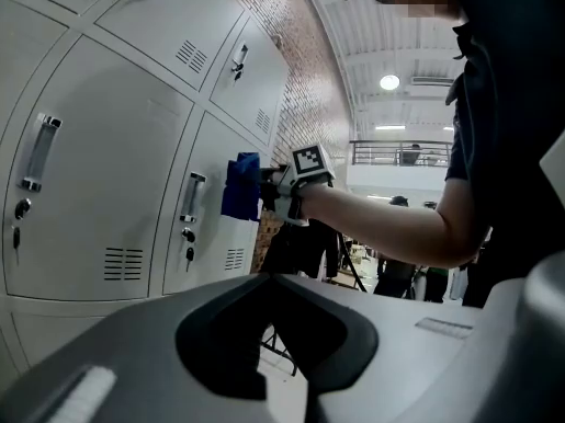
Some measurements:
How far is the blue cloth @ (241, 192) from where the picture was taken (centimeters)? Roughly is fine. approx. 37 cm
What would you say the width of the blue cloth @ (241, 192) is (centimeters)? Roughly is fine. approx. 8 cm
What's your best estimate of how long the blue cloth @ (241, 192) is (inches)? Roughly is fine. approx. 6 in
